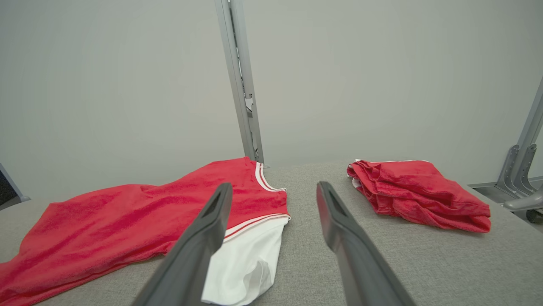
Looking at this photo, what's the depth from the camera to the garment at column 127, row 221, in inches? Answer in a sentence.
The camera is separated from the garment at column 127, row 221 by 11.9 in.
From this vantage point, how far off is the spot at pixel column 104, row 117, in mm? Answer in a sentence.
The spot at pixel column 104, row 117 appears at a camera distance of 705 mm.
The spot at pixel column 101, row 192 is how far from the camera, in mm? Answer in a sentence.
Seen from the camera, the spot at pixel column 101, row 192 lies at a depth of 352 mm.
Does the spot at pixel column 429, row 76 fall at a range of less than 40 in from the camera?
yep
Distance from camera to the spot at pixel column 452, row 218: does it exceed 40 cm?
nope
